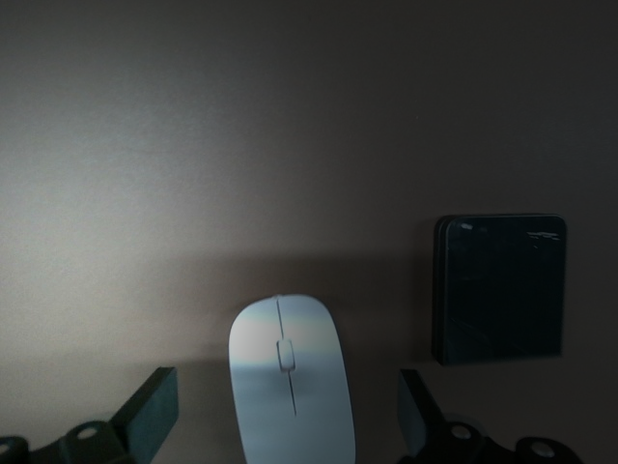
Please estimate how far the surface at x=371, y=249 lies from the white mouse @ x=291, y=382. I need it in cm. About 8.0 cm apart.
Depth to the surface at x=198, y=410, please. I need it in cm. 20.2 cm from the camera.
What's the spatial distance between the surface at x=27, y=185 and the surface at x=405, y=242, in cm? Just about 19.2 cm.
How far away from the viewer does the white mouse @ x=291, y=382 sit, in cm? About 18.8 cm.
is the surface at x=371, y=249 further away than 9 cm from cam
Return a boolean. True
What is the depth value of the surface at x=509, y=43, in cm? Approximately 20.0 cm.
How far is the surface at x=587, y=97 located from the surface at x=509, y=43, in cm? They're about 5.6 cm apart.
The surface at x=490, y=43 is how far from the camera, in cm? 19.9 cm.
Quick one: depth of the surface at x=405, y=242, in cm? The depth is 20.6 cm.
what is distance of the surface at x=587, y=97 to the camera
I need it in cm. The camera is 20.9 cm from the surface at x=587, y=97.
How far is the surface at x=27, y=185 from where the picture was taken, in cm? The camera is 17.9 cm from the surface at x=27, y=185.
